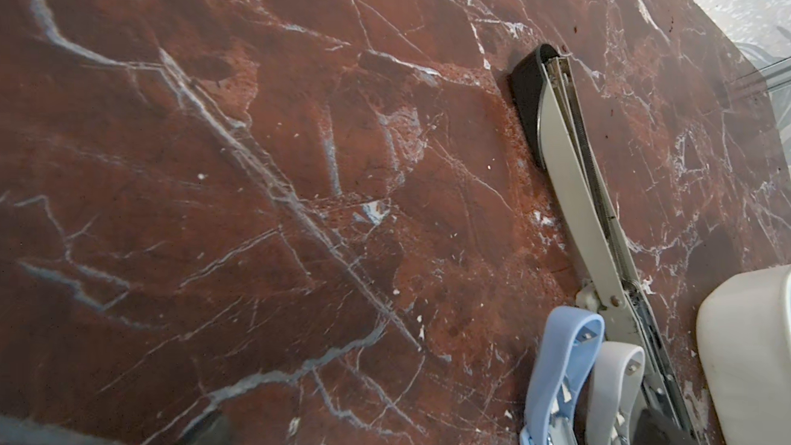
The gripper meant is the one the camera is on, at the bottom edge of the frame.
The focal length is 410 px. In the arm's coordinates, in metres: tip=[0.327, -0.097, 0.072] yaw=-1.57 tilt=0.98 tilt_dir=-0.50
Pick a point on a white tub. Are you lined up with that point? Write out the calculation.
White tub: at (778, 356)
Going straight down, the gripper lands at: (322, 412)
Offset right in the picture ≈ 0.287 m
Offset up in the picture ≈ 0.018 m
Picture right, in the arm's axes = (cos(yaw), sin(yaw)) = (cos(-1.57), sin(-1.57)) = (0.001, -1.000)
Picture up, in the arm's axes = (-sin(yaw), cos(yaw)) = (1.000, 0.001)
Move = offset right × picture right + offset up × picture up = 0.287 × (0.001, -1.000) + 0.018 × (1.000, 0.001) = (0.018, -0.287) m
Target = tip + move = (0.327, -0.097) + (0.018, -0.287) = (0.345, -0.384) m
Distance to move = √(0.018² + (-0.287)²) = 0.288 m
Lined up (within 0.02 m)? 0.288 ≥ 0.02, so no
